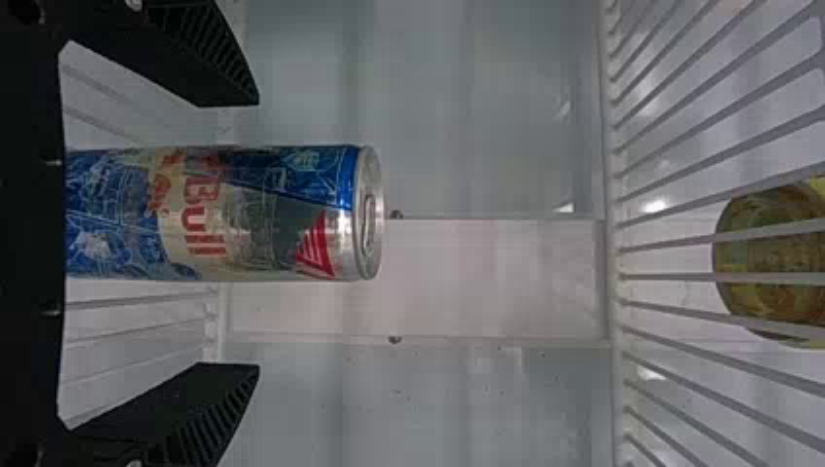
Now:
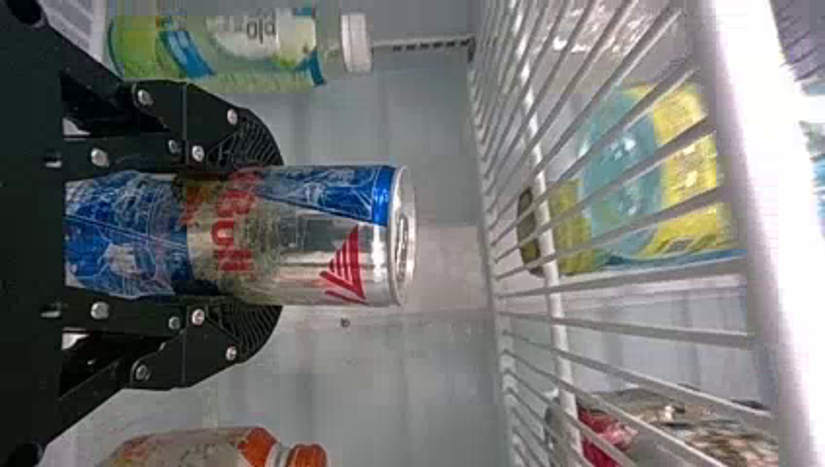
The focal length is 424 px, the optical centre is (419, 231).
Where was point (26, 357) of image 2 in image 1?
on the gripper
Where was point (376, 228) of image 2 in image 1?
moved
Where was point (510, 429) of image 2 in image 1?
out of view
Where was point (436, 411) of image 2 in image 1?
out of view
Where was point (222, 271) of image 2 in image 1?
moved
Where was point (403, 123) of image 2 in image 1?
[498, 67]
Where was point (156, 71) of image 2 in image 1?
out of view
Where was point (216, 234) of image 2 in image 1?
moved
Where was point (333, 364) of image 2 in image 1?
[377, 394]
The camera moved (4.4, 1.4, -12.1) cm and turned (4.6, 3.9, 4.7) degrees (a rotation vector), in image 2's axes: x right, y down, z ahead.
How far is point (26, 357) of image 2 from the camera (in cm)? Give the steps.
Match in image 1: it moves with the camera, so can't triangulate
Depth ≈ 7.9 cm
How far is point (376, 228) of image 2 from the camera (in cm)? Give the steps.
Match in image 1: it moved, so can't triangulate
Depth ≈ 13.6 cm
